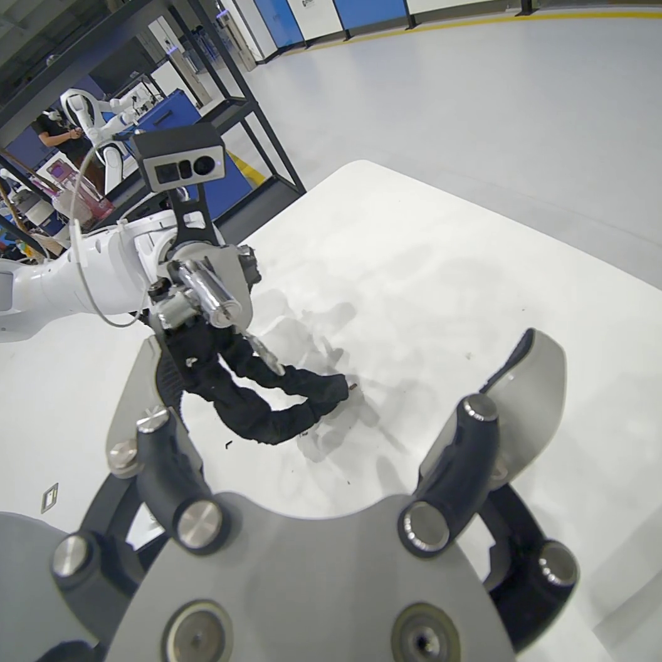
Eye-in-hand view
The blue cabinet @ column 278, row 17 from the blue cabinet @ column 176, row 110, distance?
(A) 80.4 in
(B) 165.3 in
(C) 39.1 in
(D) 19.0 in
B
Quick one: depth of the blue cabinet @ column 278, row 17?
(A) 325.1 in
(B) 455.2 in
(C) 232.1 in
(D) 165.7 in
D
